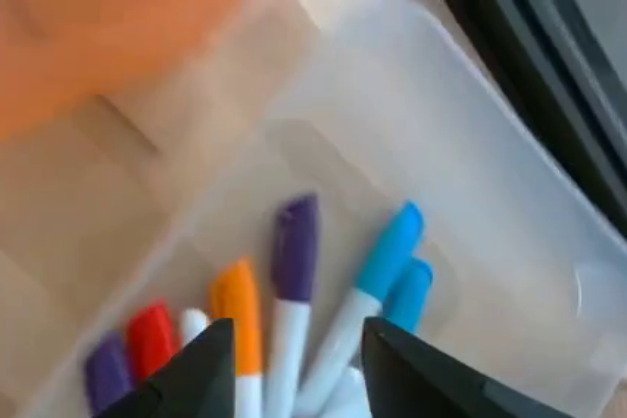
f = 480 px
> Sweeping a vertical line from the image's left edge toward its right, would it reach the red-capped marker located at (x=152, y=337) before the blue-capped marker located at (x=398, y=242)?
Yes.
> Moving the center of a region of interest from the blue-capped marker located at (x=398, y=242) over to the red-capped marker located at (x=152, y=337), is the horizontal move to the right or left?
Left.
